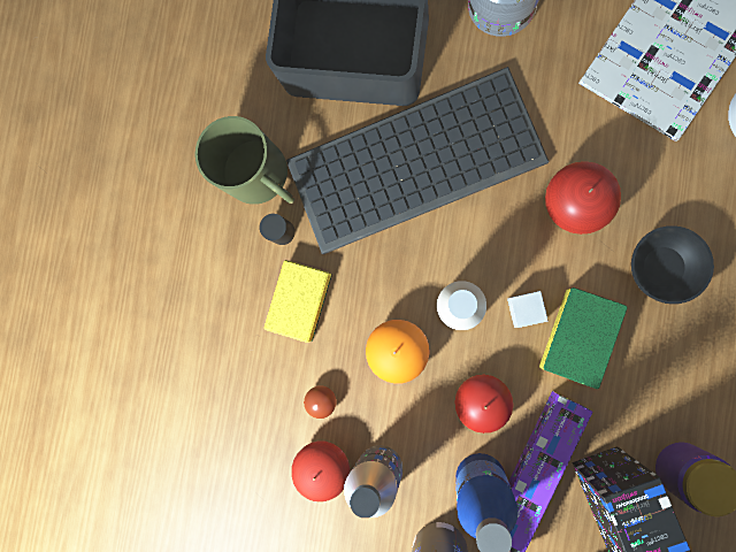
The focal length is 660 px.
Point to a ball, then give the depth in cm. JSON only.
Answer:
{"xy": [320, 401], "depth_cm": 78.7}

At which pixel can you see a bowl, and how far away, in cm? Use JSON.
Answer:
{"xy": [672, 265], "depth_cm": 78.4}

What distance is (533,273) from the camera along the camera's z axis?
807 mm

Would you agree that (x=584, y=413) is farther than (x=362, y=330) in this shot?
No

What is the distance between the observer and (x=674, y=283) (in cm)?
78.2

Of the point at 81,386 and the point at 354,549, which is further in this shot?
the point at 81,386

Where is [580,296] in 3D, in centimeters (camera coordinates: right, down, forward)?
(24.6, 2.3, 76.4)

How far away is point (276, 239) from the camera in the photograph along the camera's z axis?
0.799 m

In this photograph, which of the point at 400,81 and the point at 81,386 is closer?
the point at 400,81

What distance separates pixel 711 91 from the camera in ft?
2.586

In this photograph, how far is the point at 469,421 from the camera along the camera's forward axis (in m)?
0.751

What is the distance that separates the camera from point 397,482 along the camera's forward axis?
0.721 metres

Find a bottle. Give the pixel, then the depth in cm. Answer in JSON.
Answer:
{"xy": [461, 305], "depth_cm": 67.9}

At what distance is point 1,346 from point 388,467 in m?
0.550

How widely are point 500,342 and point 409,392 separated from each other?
0.419 feet

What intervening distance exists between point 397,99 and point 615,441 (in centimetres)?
49.0

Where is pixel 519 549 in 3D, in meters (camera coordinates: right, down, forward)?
(0.172, 0.311, 0.749)

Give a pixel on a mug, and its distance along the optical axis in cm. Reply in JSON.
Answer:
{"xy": [239, 159], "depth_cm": 85.7}

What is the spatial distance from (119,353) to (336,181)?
0.363 m

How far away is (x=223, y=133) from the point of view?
31.58 inches

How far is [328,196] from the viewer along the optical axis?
2.721ft
